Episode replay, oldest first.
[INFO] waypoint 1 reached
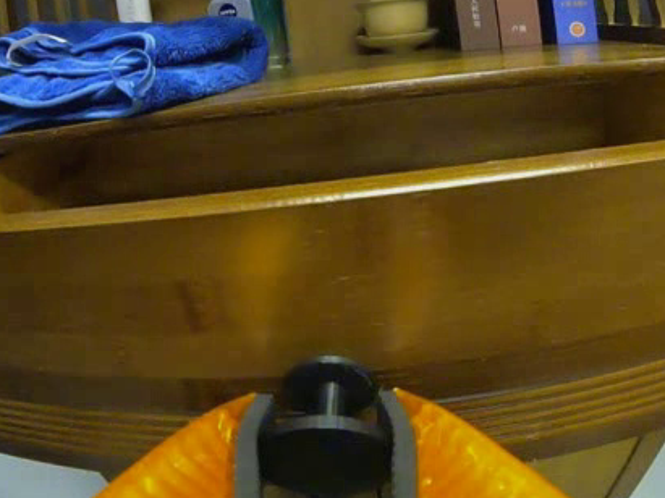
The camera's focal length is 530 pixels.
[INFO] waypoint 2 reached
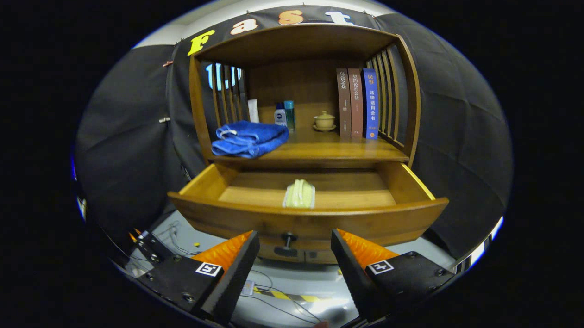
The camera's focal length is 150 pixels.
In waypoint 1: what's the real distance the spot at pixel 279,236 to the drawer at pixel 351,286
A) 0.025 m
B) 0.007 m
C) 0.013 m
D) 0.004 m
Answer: A) 0.025 m
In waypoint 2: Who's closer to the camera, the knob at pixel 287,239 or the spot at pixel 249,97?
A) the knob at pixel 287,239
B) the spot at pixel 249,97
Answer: A) the knob at pixel 287,239
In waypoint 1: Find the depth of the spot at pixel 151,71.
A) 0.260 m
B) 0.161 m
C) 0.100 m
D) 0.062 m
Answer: A) 0.260 m
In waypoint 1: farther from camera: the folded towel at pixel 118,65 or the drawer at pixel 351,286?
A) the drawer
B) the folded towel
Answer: B) the folded towel
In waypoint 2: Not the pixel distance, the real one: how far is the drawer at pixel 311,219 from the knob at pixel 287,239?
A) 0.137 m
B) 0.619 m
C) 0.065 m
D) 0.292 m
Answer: C) 0.065 m
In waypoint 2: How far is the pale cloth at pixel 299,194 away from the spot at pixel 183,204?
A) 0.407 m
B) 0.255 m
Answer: B) 0.255 m
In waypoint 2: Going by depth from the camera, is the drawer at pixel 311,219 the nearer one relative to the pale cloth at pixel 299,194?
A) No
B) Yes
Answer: B) Yes
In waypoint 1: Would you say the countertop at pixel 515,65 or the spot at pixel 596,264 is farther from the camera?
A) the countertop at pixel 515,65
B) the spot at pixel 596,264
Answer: A) the countertop at pixel 515,65
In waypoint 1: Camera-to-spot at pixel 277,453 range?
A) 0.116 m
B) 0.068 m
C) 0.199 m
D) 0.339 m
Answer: A) 0.116 m
